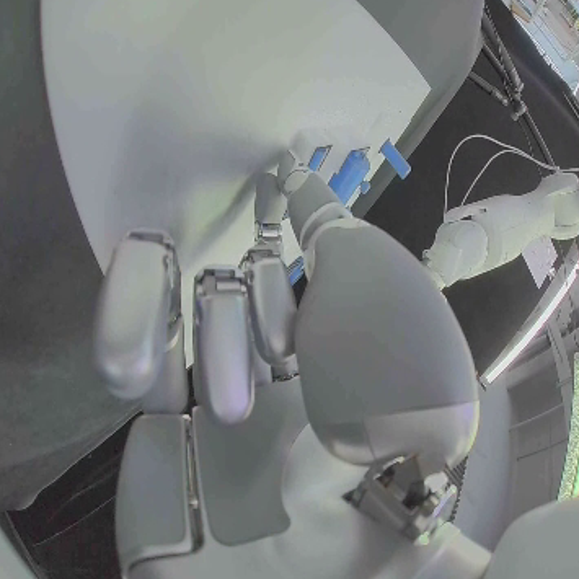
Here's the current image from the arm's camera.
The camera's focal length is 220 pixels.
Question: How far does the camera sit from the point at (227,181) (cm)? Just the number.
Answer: 10.0

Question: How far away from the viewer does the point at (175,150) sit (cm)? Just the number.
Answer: 6.7

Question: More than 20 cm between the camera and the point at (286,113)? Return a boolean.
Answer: False

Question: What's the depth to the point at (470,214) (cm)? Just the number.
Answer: 31.4

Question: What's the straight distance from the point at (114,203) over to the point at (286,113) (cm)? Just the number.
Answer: 8.1

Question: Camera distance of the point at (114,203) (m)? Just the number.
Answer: 0.063

